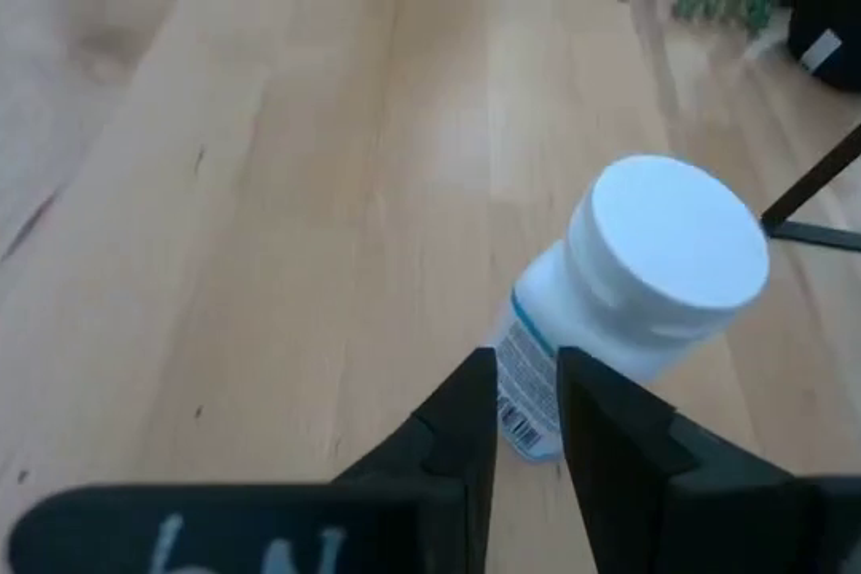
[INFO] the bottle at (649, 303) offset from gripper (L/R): right 1.9 cm
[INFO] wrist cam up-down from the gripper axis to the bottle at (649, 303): up 1.9 cm
